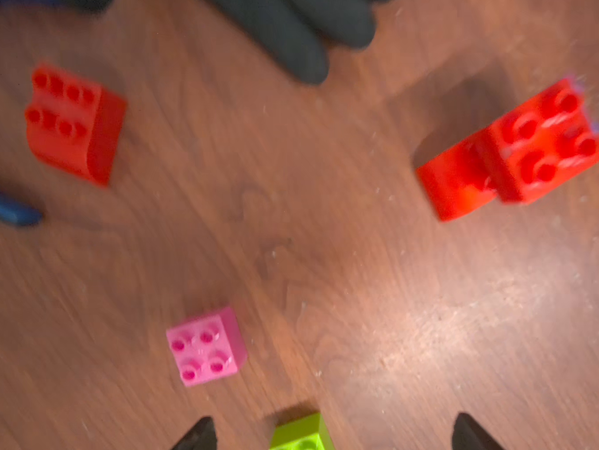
- If the small red studded plastic brick at [73, 113] were turned to face toward the pink brick at [206, 342], which way would it face in the image, left or right?
- Right.
- Between the small red studded plastic brick at [73, 113] and the image centre, which has the smaller pixel x-coordinate, the object or the centre?
- The object.
- Ranking the objects by how close they appear to the image's bottom edge, closest first, does the pink brick at [206, 342] rank above the small red studded plastic brick at [73, 113]?
- Yes.
